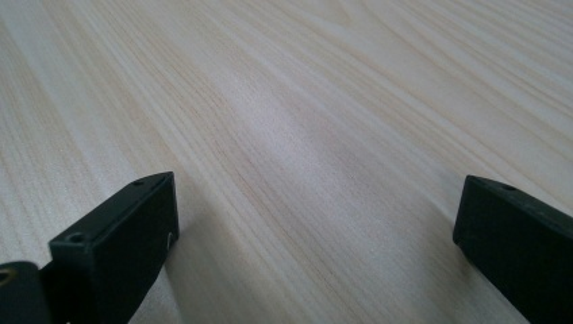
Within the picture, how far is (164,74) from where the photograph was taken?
131 mm

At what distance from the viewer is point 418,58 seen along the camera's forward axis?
135 millimetres

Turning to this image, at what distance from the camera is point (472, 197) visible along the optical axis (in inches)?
3.03

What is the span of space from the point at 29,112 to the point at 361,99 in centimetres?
14.0

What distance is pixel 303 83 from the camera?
12.8 cm

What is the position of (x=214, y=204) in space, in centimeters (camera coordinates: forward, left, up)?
(10.3, 2.5, -1.5)

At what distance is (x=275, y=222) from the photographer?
0.100 m

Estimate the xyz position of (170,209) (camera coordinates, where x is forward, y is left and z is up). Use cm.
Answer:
(8.0, 3.2, -1.3)

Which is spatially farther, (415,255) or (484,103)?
(484,103)

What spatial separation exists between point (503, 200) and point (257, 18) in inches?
5.19

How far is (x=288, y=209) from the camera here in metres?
0.102

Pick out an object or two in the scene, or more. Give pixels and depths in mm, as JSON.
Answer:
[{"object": "bare worktop", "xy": [304, 135], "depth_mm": 116}]

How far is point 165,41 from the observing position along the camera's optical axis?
141mm

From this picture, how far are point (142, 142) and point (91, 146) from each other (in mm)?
20

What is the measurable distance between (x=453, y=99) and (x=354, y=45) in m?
0.050

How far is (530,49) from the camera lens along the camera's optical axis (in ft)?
0.453

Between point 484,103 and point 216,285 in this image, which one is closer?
point 216,285

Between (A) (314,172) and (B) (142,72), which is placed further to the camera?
(B) (142,72)
